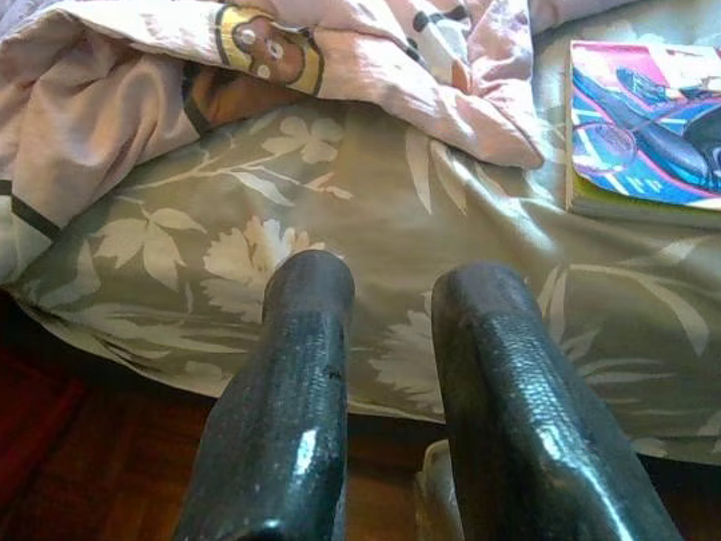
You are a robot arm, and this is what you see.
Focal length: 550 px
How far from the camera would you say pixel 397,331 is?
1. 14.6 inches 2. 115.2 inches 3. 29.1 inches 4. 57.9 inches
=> 1. 14.6 inches
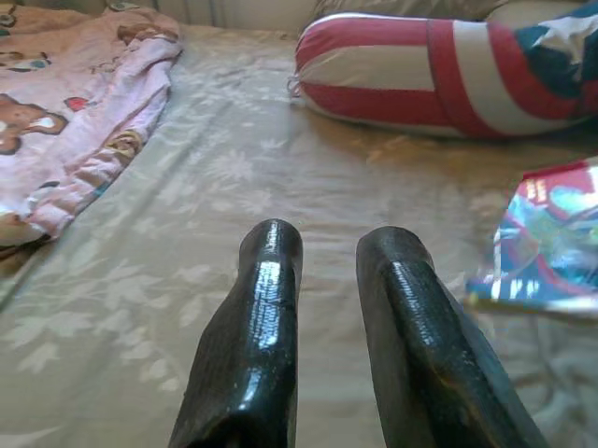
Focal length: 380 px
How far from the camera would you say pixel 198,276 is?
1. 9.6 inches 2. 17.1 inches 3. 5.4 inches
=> 2. 17.1 inches
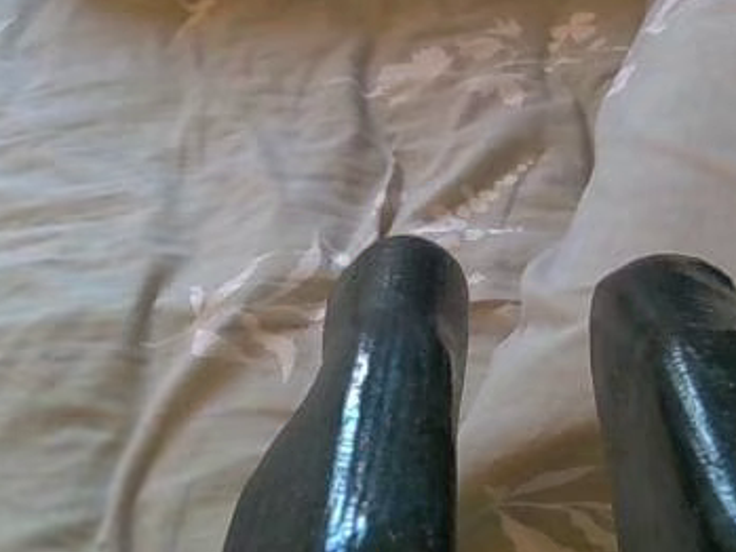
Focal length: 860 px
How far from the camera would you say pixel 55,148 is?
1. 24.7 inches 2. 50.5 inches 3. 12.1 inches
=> 1. 24.7 inches
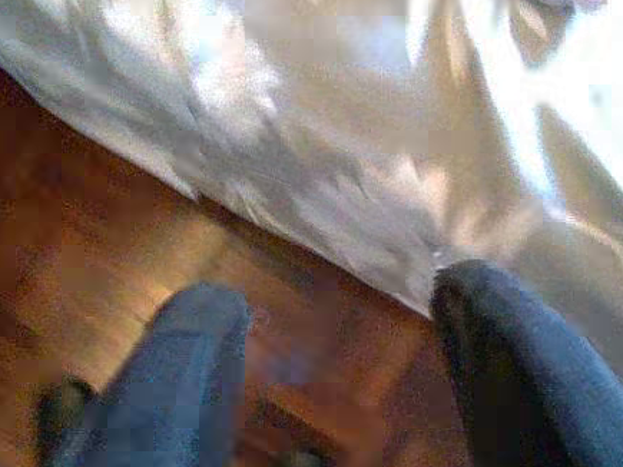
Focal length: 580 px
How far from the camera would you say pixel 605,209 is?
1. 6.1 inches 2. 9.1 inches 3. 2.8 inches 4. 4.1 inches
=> 2. 9.1 inches
